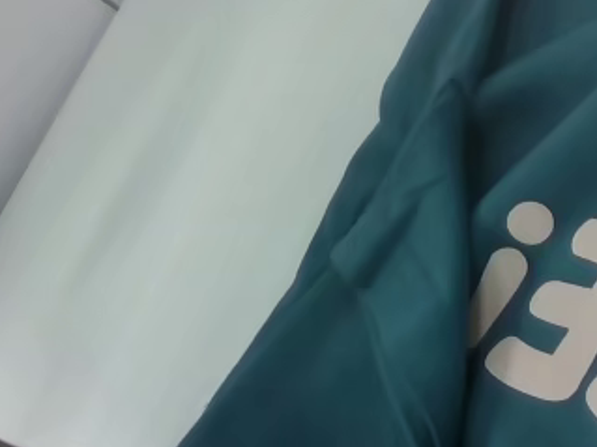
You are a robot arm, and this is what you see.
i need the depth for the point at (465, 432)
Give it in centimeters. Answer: 32.6 cm.
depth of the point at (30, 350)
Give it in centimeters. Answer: 63.3 cm.
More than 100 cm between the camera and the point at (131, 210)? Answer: No.
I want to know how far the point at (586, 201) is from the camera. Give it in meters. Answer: 0.334 m.
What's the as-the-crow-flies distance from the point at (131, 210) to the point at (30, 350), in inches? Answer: 3.9 in.
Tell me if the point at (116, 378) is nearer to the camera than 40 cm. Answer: No.
